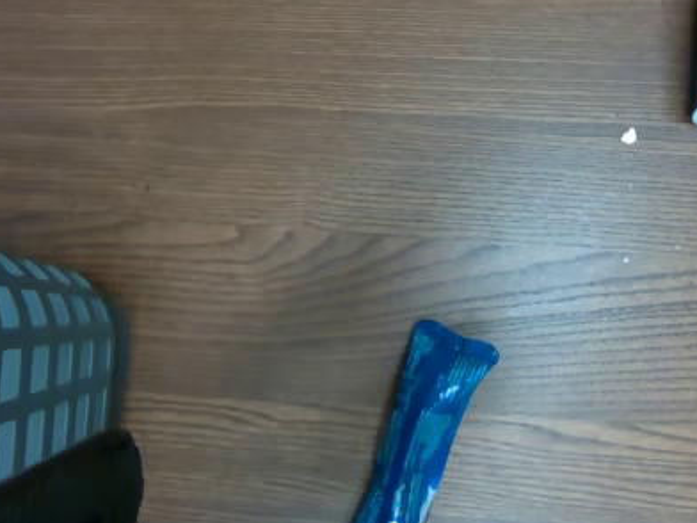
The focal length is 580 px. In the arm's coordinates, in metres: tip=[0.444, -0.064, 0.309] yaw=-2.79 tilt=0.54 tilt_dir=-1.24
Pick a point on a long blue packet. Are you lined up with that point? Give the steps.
Long blue packet: pixel (452, 362)
Going straight down, the gripper lands at: (428, 349)
Gap right in the image ≈ 0.015 m
Gap up in the image ≈ -0.008 m
Image right, in the arm's axes = (cos(yaw), sin(yaw)) = (cos(-2.79), sin(-2.79)) = (-0.939, -0.344)
Image up, in the arm's axes = (-sin(yaw), cos(yaw)) = (0.344, -0.939)
Move = gap right · image right + gap up · image up = 0.015 · (-0.939, -0.344) + (-0.008) · (0.344, -0.939) = (-0.017, 0.002) m
Goal = tip + move = (0.444, -0.064) + (-0.017, 0.002) = (0.427, -0.062) m
Distance to move = √((-0.017)² + 0.002²) = 0.017 m
Lined up (within 0.02 m)? 0.017 < 0.02, so yes
